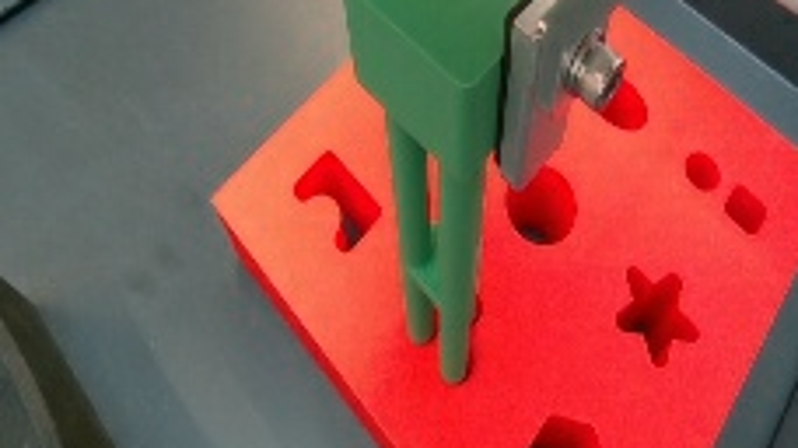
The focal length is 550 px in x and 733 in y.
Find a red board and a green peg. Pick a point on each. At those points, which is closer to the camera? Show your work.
Red board: at (673, 229), depth ≈ 27.1 cm
Green peg: at (428, 5), depth ≈ 12.9 cm
Depths: 12.9 < 27.1
Closer to the camera: green peg
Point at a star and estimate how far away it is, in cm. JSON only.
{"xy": [656, 313], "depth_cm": 27.8}
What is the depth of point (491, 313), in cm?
25.2
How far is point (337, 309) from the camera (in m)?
0.25
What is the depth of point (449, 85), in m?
0.12
